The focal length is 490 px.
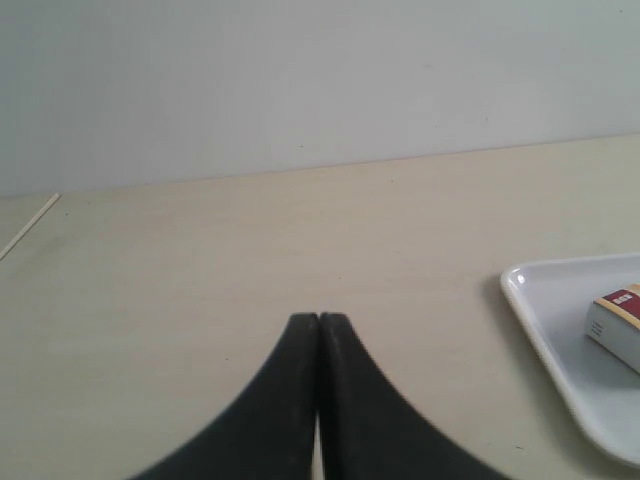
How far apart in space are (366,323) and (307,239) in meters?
0.151

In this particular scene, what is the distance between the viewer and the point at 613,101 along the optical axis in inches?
26.03

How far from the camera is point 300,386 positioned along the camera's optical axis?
83 mm

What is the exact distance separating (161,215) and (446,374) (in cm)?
41.8

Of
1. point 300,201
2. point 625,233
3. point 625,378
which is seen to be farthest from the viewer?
point 300,201

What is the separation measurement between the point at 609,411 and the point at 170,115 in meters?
0.571

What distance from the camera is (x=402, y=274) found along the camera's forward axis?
46.4 cm

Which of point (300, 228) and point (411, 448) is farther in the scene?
point (300, 228)

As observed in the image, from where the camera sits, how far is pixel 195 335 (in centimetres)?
42.3

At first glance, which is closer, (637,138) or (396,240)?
(396,240)

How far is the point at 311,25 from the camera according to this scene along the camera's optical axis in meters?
0.596

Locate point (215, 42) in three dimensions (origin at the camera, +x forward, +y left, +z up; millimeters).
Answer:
(604, 125, 214)

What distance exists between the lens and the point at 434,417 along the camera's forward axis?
32.7cm

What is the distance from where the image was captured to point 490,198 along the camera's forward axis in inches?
22.41

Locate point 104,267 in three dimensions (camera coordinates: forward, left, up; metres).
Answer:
(0.537, 0.231, -0.054)

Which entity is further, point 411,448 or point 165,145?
point 165,145

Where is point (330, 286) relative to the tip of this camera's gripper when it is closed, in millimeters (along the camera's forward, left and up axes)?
(341, -10, -33)

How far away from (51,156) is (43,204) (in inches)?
2.73

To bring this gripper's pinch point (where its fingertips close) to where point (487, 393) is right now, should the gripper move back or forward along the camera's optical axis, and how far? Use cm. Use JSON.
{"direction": "forward", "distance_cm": 21.8}

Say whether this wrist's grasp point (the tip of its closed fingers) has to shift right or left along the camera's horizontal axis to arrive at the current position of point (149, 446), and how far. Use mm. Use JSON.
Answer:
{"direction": "left", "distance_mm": 115}

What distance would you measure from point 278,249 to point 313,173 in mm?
191

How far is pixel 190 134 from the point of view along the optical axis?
0.669m

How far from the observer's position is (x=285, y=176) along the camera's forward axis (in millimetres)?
689

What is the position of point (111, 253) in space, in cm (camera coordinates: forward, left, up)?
(56.0, 23.4, -4.0)

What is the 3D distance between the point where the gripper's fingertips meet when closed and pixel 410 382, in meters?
0.257

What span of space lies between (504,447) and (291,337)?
261 millimetres

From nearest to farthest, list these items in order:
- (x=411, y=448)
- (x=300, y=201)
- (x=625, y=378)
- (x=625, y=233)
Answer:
(x=411, y=448), (x=625, y=378), (x=625, y=233), (x=300, y=201)
